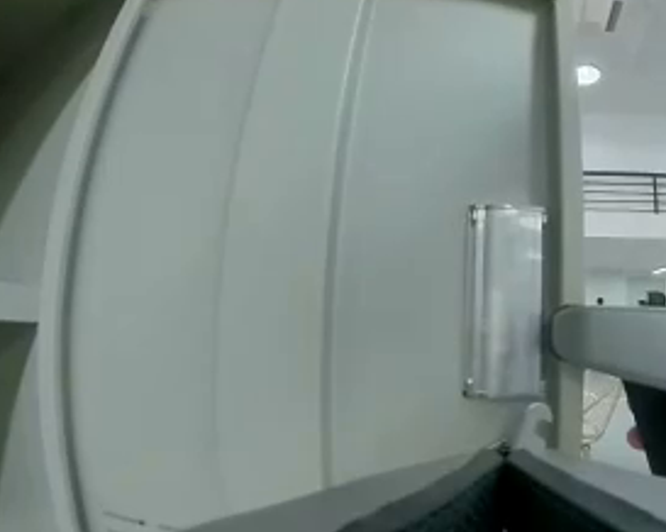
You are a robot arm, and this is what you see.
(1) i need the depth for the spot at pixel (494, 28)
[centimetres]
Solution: 18.2 cm or so.
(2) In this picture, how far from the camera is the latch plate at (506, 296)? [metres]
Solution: Estimated at 0.160 m.
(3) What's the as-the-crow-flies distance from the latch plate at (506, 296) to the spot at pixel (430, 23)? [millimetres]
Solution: roughly 163 mm
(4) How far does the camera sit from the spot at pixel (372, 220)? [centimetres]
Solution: The depth is 18.0 cm.
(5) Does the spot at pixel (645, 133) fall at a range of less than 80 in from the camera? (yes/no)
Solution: no
